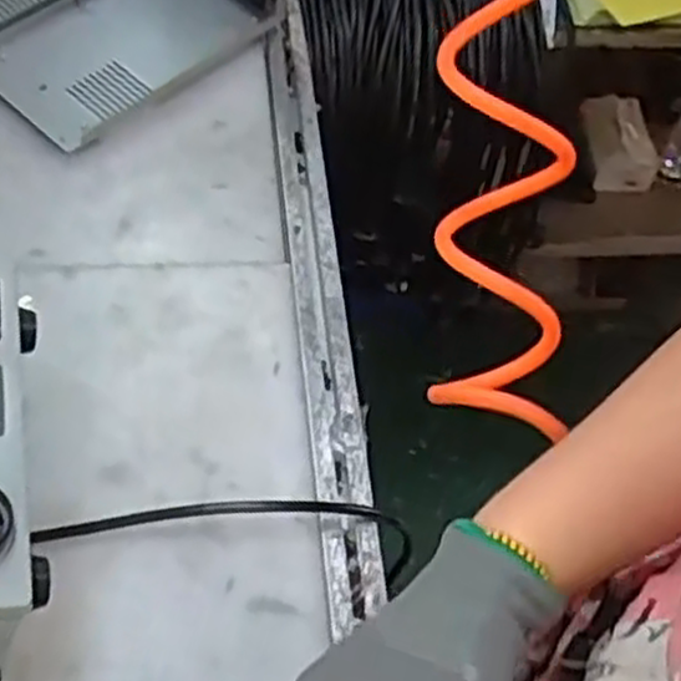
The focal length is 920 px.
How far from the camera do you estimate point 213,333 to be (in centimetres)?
73.2

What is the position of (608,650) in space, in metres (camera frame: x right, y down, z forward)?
(0.097, 0.112, 0.355)

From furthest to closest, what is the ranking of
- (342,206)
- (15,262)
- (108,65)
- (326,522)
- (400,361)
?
(400,361) > (342,206) > (108,65) > (15,262) > (326,522)

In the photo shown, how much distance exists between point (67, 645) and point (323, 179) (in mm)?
443

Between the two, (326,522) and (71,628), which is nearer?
(71,628)

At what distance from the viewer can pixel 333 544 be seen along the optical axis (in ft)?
2.174

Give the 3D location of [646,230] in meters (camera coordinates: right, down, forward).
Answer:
(0.460, -0.167, 1.425)

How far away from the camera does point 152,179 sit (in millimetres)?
798

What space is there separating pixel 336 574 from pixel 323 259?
27.1cm

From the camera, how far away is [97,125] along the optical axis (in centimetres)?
80.3

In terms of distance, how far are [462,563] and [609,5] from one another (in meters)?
0.774

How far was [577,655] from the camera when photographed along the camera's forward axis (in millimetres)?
415

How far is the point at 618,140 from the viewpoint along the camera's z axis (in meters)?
1.409

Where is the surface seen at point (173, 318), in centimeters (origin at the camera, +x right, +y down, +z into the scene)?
(-13.4, -1.8, 73.4)

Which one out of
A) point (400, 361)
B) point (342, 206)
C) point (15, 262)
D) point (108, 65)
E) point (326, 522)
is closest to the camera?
point (326, 522)

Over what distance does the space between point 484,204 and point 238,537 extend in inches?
12.04

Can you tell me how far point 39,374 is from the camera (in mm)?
690

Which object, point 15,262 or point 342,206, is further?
point 342,206

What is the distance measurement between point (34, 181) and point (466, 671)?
1.950 feet

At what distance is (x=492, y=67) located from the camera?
3.369 ft

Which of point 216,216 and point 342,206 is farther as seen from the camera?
point 342,206

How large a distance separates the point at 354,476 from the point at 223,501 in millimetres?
97

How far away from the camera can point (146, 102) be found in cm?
82.6
